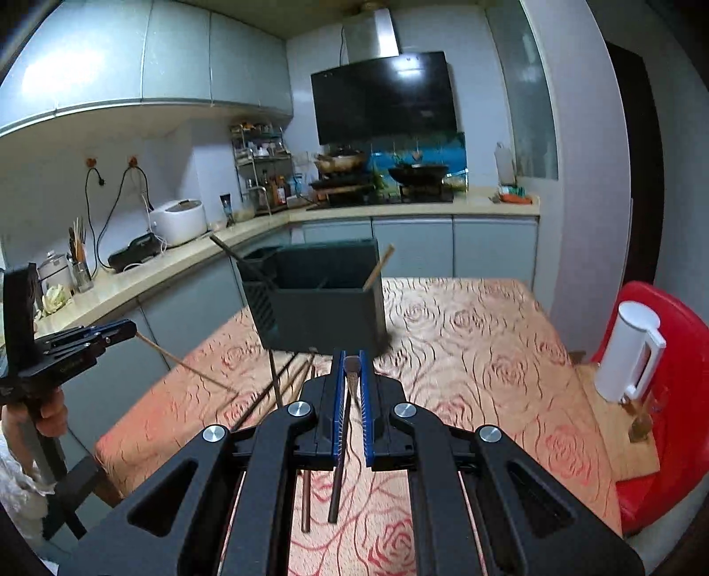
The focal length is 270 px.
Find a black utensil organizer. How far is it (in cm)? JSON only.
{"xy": [319, 310], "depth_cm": 38.3}
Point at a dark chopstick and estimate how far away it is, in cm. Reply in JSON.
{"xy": [337, 493], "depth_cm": 20.7}
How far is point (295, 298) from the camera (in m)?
0.39
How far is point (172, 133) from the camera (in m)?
1.11
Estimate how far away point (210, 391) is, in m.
0.36
